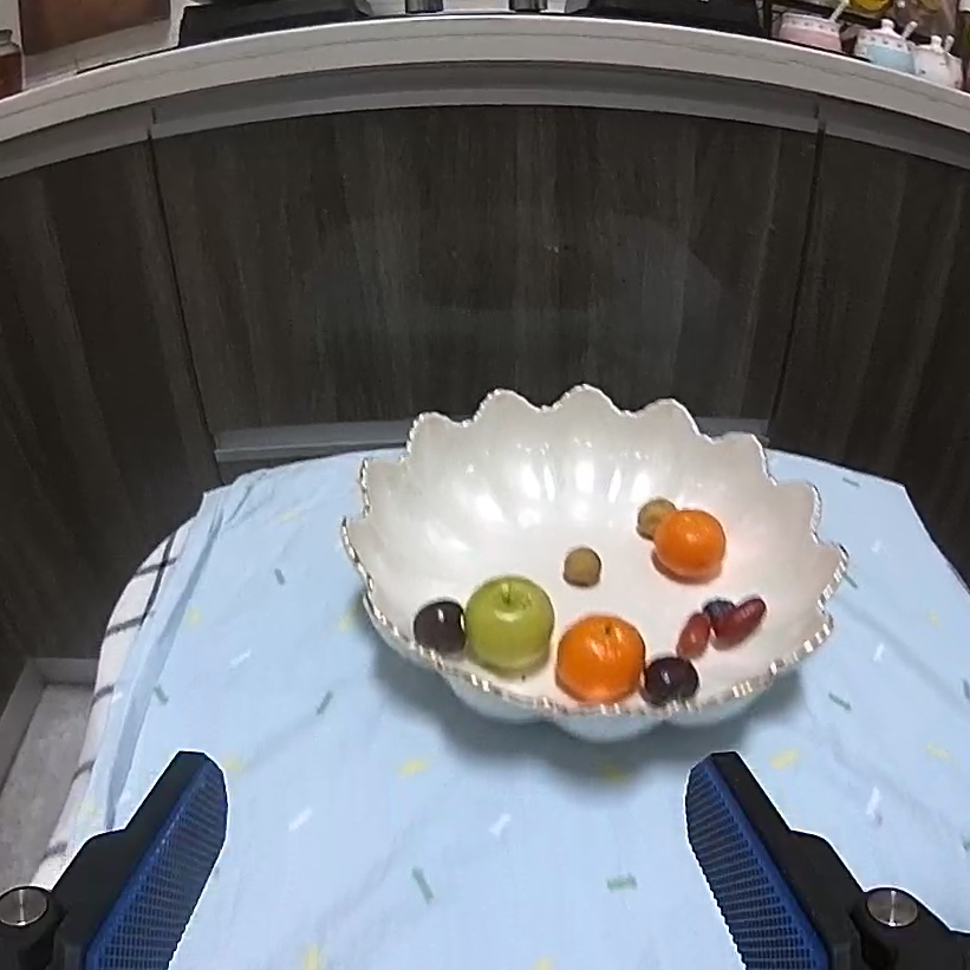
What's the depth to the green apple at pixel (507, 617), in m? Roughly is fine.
about 0.37 metres
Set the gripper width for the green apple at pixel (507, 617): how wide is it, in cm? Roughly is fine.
about 5 centimetres
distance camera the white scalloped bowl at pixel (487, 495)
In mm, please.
about 492 millimetres
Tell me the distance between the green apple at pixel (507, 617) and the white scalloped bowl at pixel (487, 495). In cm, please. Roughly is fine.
about 14 centimetres
